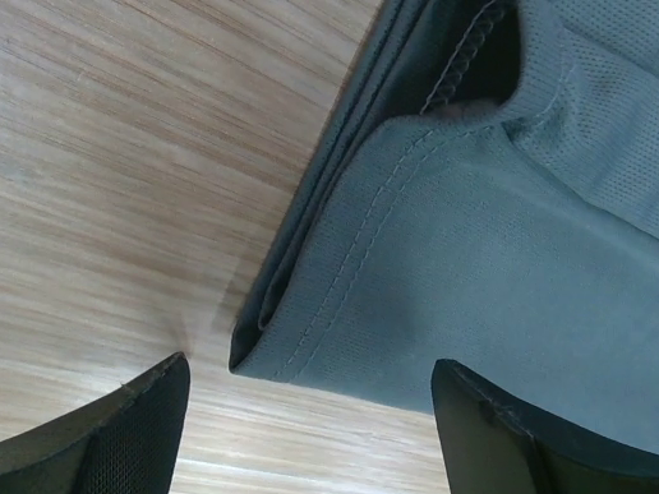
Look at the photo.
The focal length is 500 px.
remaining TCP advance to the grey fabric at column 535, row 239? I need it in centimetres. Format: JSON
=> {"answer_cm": 3.6}
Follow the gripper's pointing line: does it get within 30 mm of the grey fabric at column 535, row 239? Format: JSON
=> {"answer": false}
